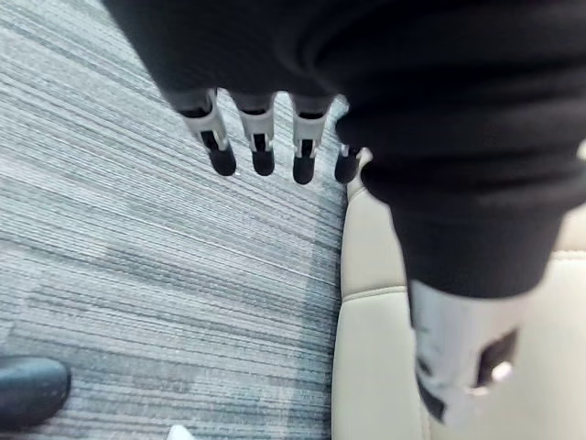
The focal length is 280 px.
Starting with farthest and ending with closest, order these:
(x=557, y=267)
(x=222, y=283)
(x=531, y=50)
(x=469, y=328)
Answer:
1. (x=222, y=283)
2. (x=557, y=267)
3. (x=469, y=328)
4. (x=531, y=50)

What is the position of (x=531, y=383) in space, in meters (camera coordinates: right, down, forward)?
(0.133, 0.089, 0.158)

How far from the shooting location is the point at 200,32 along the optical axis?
0.208 feet

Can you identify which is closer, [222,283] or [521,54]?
[521,54]

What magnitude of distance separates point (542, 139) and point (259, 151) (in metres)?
0.152

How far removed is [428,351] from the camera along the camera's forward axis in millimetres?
71

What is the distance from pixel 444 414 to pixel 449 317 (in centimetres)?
5.6

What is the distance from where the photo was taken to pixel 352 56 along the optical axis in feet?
0.162

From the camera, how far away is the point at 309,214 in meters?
0.666

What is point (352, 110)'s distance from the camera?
62mm

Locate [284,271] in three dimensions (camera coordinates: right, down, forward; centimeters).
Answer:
(-3.4, 9.0, 58.4)

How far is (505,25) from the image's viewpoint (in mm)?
37

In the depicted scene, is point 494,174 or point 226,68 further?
point 226,68

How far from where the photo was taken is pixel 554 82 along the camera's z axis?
4.1 cm

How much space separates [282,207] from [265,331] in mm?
265

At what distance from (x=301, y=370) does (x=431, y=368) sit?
536 millimetres

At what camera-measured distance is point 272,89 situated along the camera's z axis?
0.270ft

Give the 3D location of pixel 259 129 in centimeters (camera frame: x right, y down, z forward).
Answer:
(-2.4, -5.7, 15.9)

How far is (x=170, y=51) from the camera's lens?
70 mm

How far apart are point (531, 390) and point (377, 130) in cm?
19.0

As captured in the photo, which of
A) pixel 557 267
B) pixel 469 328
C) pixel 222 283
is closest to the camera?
pixel 469 328

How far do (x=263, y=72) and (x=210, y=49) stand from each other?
0.044ft

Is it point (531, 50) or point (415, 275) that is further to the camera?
point (415, 275)
